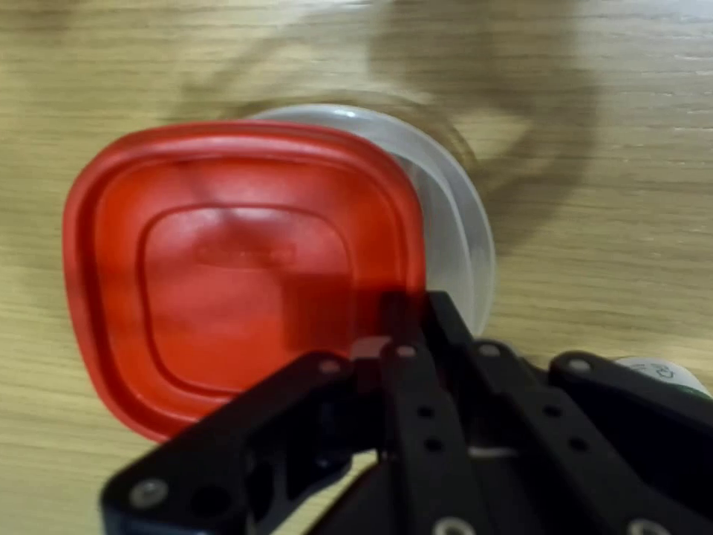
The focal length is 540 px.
the depth at the spot at pixel <173, 111> (centimeters)?
24.4
How far off is the spot at pixel <134, 34> from whoever took this picture (centimeters)?
22.9
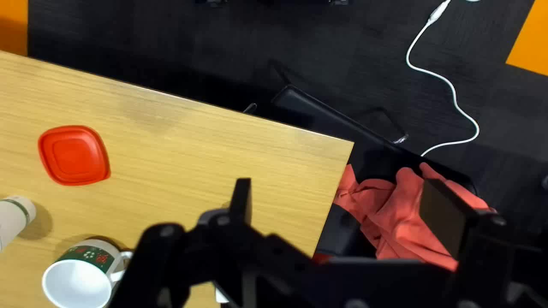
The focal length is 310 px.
the depth at the spot at pixel <174, 205> (centimeters)?
62.4
How far off is the spot at pixel <28, 14> from whoever took this picture (centimeters)?
121.9
